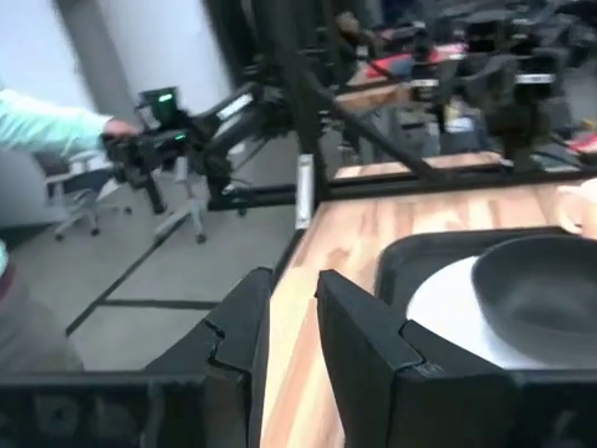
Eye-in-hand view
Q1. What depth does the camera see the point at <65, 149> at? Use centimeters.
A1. 75.1 centimeters or so.

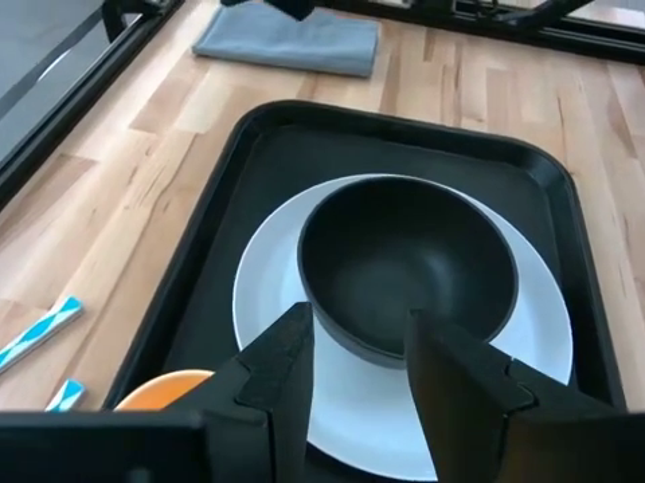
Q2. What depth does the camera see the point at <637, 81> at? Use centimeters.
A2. 58.7 centimeters or so.

